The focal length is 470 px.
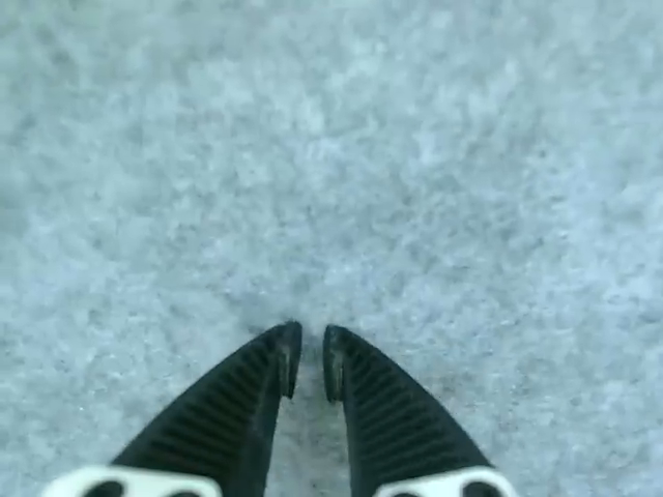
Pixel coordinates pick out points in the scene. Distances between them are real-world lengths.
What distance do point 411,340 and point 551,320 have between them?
1.35 inches

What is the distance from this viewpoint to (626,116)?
9.4cm

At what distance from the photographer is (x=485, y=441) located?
13.2cm

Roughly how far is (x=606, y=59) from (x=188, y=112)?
83mm

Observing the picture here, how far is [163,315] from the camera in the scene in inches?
4.62

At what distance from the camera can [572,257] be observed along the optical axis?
10.8 centimetres

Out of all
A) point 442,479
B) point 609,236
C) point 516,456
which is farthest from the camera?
point 516,456

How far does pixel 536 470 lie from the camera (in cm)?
13.6

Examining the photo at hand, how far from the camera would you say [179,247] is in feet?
0.360

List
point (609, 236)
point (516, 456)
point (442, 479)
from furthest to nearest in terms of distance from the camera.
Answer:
point (516, 456) → point (609, 236) → point (442, 479)

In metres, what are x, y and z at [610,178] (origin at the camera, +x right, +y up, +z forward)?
(0.057, 0.015, 0.100)

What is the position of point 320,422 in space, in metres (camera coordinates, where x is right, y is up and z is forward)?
(-0.006, -0.049, 0.131)

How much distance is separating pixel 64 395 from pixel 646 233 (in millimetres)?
153

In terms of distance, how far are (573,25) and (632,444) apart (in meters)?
0.113

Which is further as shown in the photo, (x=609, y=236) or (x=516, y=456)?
(x=516, y=456)

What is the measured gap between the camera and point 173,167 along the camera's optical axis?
4.00 inches

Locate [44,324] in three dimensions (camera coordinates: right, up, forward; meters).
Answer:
(-0.077, -0.019, 0.120)

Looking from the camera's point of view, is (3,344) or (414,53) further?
(3,344)

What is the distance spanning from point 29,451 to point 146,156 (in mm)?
103

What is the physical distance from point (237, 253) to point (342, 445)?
0.214ft

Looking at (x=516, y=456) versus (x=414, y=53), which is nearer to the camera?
(x=414, y=53)

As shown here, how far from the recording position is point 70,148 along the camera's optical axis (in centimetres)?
10.1

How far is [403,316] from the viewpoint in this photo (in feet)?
0.379
